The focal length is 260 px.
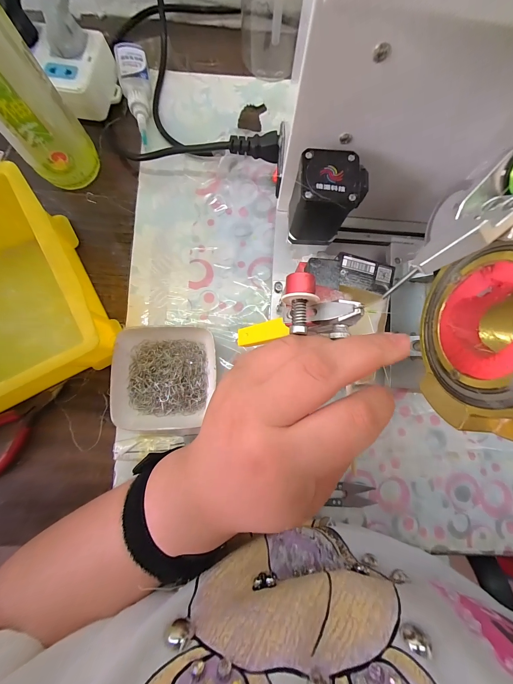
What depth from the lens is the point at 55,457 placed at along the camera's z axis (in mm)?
257

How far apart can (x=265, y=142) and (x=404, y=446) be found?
0.334 metres

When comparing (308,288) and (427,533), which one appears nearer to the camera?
(308,288)

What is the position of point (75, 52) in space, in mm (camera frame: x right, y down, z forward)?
(-188, -301, 269)

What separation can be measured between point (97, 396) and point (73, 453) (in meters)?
0.058

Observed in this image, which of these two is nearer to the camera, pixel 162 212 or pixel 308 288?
pixel 308 288

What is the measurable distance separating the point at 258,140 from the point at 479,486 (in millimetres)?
412

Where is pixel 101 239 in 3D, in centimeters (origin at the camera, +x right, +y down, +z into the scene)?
(-17.3, -11.4, 28.9)

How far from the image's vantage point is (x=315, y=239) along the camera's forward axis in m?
0.233

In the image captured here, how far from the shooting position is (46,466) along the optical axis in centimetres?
25.6

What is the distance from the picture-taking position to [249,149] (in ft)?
0.812

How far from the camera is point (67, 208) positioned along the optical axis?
29.0 cm

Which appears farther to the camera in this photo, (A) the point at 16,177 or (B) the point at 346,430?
(A) the point at 16,177

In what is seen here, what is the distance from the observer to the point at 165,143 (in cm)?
30.2

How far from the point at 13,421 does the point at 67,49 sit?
37.7cm

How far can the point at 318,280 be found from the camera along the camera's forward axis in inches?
6.17

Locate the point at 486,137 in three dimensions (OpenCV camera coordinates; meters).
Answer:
(0.162, -0.144, 0.182)

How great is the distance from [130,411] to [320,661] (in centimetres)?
21.6

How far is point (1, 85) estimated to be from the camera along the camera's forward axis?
19.2cm

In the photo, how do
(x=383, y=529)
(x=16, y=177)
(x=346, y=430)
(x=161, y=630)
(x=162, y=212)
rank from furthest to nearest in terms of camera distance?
(x=162, y=212) → (x=383, y=529) → (x=16, y=177) → (x=161, y=630) → (x=346, y=430)

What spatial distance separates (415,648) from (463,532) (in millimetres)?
192

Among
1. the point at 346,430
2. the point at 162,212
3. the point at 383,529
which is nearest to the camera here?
the point at 346,430

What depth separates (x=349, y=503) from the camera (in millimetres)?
259
